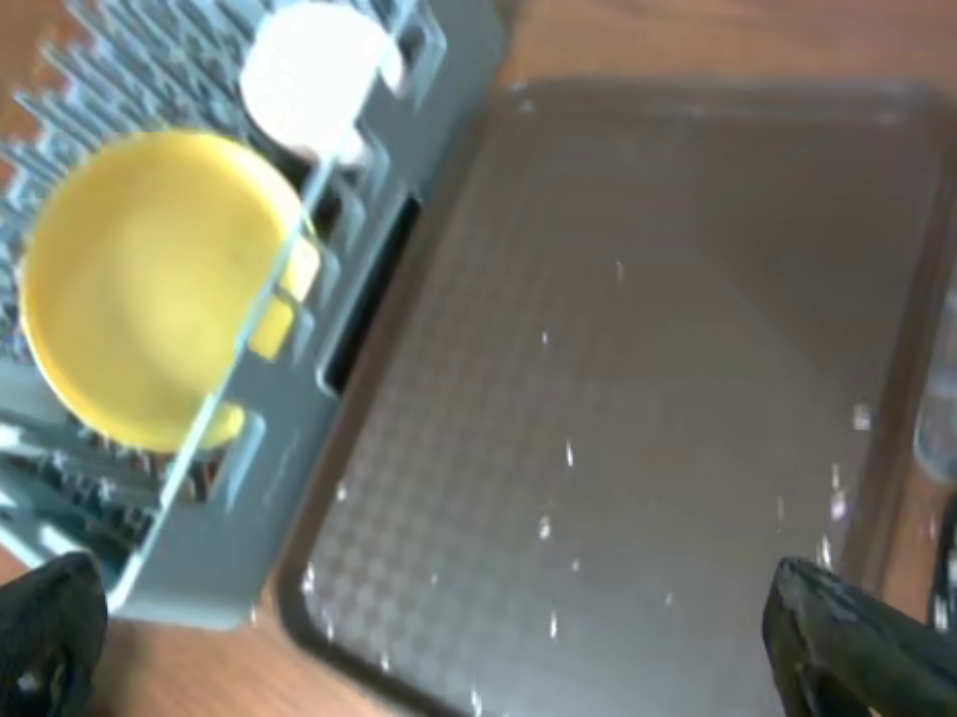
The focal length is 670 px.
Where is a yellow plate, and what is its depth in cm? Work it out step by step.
Position in the image: (168, 220)
Edge pixels: (77, 415), (206, 135)
Apparent size = sqrt((206 - 77)^2 + (415 - 135)^2) = 308 px
Actual size: about 17.1 cm
Distance = focal length * actual size / apparent size = 670 * 17.1 / 308 = 37.2 cm
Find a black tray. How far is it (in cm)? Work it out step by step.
Position in the image: (664, 296)
Edge pixels: (370, 331), (905, 465)
Apparent size = sqrt((905 - 370)^2 + (465 - 331)^2) = 552 px
Actual size: about 30.3 cm
Distance = focal length * actual size / apparent size = 670 * 30.3 / 552 = 36.8 cm
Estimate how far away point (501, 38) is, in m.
0.496
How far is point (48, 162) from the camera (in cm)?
67.2
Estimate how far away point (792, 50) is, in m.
0.401
